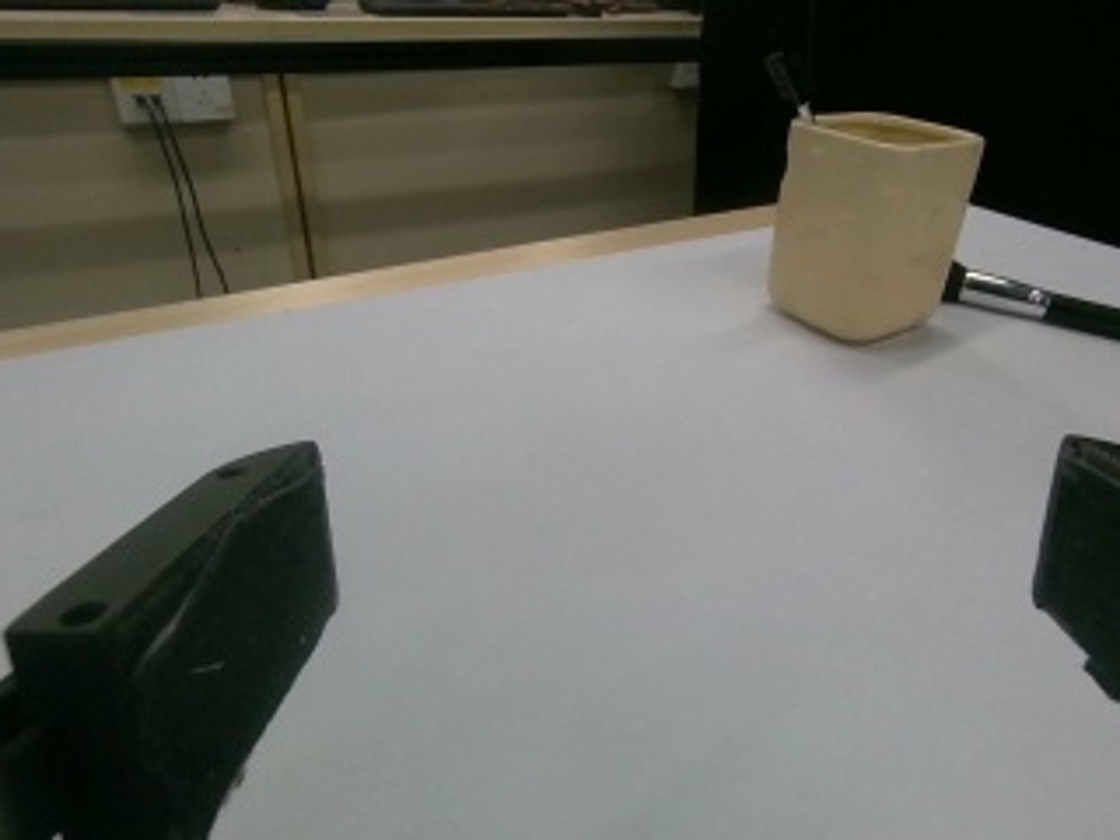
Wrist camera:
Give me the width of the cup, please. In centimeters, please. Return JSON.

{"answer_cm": 9.5}

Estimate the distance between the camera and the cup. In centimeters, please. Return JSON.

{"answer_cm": 37.0}

